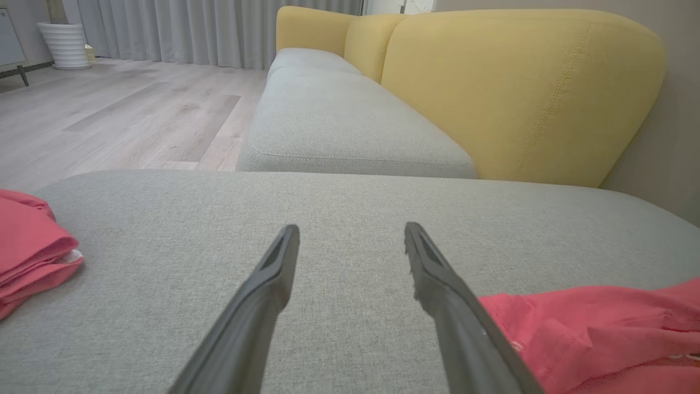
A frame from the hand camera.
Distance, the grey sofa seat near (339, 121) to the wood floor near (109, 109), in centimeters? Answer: 174.5
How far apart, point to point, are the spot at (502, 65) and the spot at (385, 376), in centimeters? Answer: 74.9
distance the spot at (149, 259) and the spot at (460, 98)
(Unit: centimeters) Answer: 84.3
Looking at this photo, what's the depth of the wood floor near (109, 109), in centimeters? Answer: 155.9
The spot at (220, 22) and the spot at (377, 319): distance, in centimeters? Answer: 383.4
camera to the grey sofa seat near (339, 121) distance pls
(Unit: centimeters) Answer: 65.6
